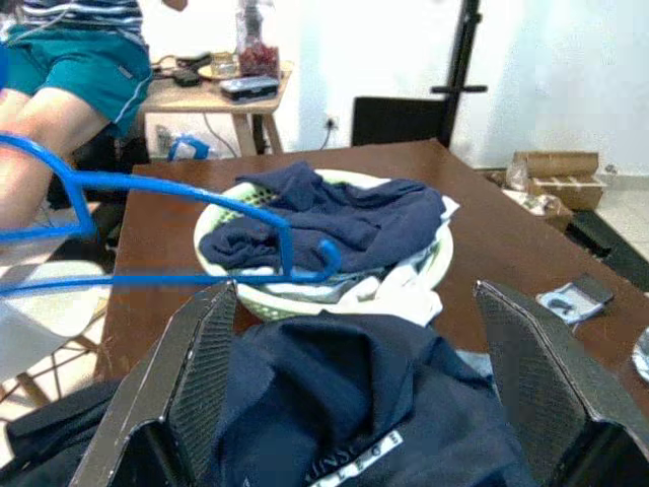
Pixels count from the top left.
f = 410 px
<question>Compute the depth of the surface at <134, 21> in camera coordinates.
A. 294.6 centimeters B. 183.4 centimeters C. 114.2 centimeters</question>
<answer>C</answer>
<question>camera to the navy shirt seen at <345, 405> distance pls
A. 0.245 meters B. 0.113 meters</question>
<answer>A</answer>
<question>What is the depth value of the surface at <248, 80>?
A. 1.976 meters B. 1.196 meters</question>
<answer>B</answer>
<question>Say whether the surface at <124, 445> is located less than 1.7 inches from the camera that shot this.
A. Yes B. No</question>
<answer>B</answer>
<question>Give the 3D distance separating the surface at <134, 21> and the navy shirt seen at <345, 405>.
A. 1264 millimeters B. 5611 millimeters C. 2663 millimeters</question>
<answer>A</answer>
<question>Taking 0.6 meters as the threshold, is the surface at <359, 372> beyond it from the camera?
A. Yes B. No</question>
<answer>B</answer>
